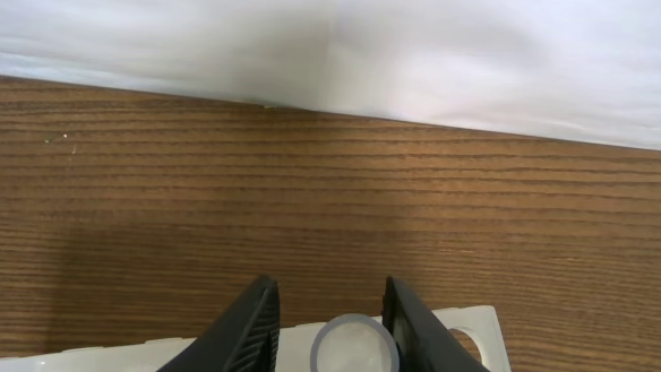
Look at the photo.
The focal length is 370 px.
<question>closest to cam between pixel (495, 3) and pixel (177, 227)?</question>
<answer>pixel (495, 3)</answer>
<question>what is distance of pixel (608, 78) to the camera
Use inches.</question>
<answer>8in</answer>
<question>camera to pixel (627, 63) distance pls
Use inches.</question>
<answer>8in</answer>
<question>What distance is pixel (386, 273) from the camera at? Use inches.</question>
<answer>8in</answer>
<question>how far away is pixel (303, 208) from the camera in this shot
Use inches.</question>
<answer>9in</answer>
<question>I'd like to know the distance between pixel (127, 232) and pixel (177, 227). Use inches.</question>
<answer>1in</answer>
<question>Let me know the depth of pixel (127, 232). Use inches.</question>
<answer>8in</answer>
